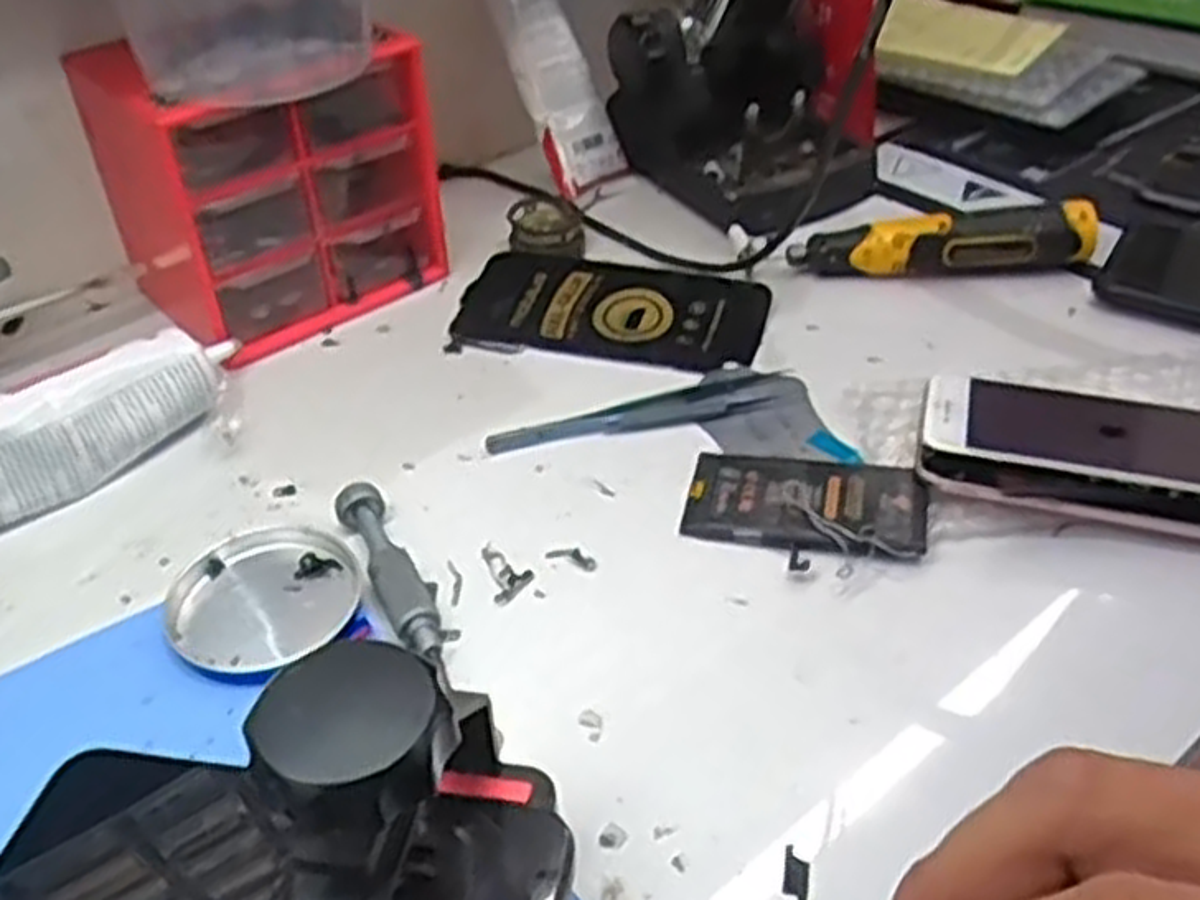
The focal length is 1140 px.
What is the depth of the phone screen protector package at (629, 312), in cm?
54.5
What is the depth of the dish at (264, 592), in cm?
39.0
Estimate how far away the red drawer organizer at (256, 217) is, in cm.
53.2
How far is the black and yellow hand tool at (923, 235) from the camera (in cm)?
54.8
